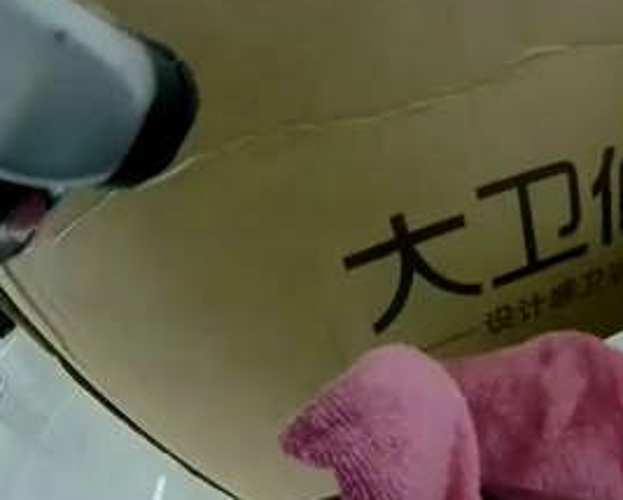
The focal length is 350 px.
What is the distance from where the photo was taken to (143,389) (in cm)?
26.2

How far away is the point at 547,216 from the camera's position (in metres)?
0.200

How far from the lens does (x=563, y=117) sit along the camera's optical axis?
0.175 m

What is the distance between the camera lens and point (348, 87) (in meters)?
0.179

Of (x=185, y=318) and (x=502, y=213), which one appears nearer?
(x=502, y=213)

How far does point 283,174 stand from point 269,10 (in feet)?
0.266

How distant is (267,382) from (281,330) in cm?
4.9

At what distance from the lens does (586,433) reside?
73 millimetres

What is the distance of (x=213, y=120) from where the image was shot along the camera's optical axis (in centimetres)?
18.7

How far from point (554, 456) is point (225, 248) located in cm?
19.5

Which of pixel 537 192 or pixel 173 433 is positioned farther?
pixel 173 433

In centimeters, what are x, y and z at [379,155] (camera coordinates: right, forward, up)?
(3.5, 19.3, 5.3)

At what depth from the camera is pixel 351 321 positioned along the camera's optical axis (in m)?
0.236

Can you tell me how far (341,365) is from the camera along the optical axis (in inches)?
9.87

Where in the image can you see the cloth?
(474, 449)

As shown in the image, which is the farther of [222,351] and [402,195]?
[222,351]

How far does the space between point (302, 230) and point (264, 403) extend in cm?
14.5

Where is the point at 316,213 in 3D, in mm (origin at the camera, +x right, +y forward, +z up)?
(2, 207, 21)
